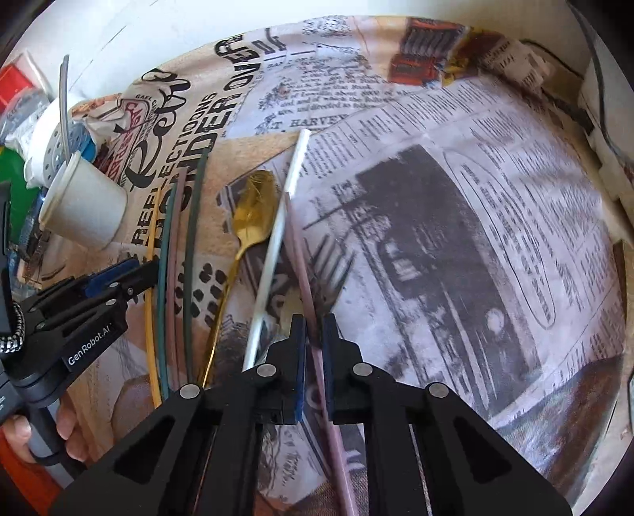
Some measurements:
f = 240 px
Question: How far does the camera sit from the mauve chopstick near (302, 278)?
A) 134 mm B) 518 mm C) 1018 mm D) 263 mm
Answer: A) 134 mm

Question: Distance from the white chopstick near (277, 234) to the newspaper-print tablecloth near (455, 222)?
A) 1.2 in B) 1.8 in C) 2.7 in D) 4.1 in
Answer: D) 4.1 in

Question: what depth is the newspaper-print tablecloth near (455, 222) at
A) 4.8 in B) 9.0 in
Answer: A) 4.8 in

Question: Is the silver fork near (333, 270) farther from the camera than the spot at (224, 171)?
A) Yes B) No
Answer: B) No

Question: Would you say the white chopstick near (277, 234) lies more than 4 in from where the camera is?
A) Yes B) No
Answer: A) Yes

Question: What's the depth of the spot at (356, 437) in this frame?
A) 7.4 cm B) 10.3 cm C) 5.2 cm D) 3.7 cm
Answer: B) 10.3 cm

